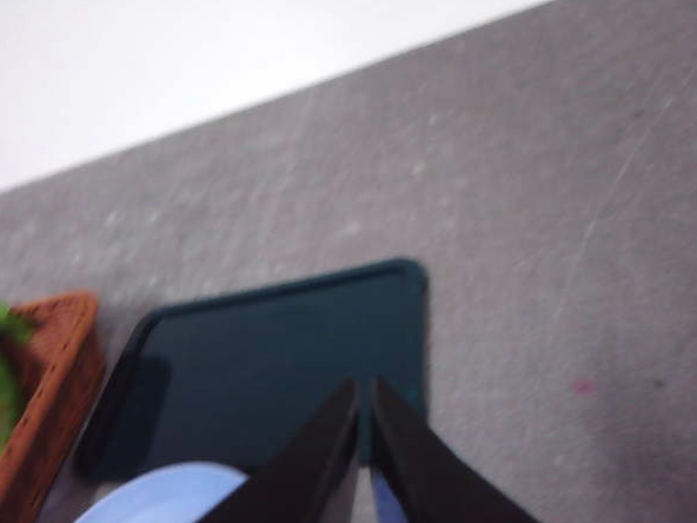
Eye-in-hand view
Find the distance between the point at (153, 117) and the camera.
Roughly 80 centimetres from the viewpoint.
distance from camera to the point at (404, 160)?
I'd say 52 centimetres.
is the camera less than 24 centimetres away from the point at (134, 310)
no
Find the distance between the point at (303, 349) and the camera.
Close to 38 centimetres.
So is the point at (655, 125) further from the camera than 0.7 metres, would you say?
no
